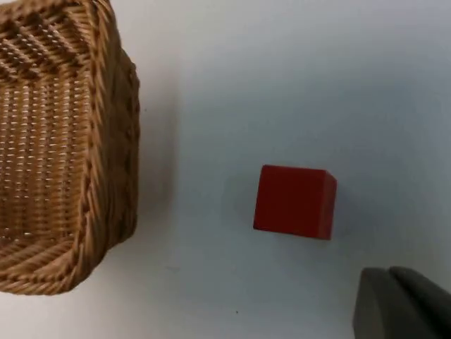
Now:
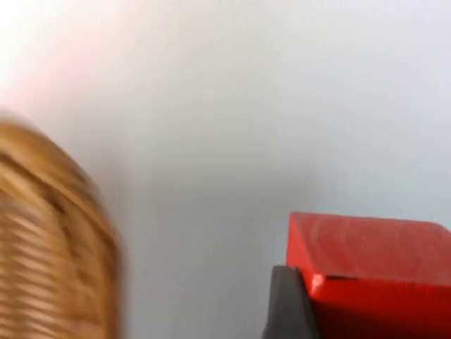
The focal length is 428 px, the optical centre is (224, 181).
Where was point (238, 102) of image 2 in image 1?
[238, 44]
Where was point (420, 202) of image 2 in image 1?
[358, 77]
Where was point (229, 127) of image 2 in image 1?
[234, 59]
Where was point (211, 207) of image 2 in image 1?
[227, 109]
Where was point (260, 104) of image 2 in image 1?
[250, 41]
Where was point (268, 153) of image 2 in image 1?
[258, 69]
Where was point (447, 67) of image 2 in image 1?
out of view
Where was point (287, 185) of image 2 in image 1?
[271, 86]
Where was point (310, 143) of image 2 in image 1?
[282, 57]
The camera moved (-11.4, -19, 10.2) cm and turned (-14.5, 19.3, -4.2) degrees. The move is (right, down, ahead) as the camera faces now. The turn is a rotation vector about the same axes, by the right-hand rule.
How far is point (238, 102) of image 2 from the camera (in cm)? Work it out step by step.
In image 1: (238, 44)
Lens distortion: small
Corrected for the turn = (238, 44) rotated by (14.5, -19.3, 4.2) degrees = (98, -104)
Disparity in y = -104 − 102 = -206 px
Pixels from centre = -104 − 181 = -285 px
Depth = (focal length × move down − pixels from centre × move ahead) / disparity = (428 × (-19) − (-285) × 10.2) / (-206) = (-8132 − (-2907)) / (-206) = -5225 / (-206) = 25.4 cm
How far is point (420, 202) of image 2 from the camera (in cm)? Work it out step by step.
In image 1: (358, 77)
Lens distortion: small
Corrected for the turn = (358, 77) rotated by (14.5, -19.3, 4.2) degrees = (226, -34)
Disparity in y = -34 − 202 = -236 px
Pixels from centre = -34 − 181 = -215 px
Depth = (focal length × move down − pixels from centre × move ahead) / disparity = (428 × (-19) − (-215) × 10.2) / (-236) = (-8132 − (-2193)) / (-236) = -5939 / (-236) = 25.2 cm
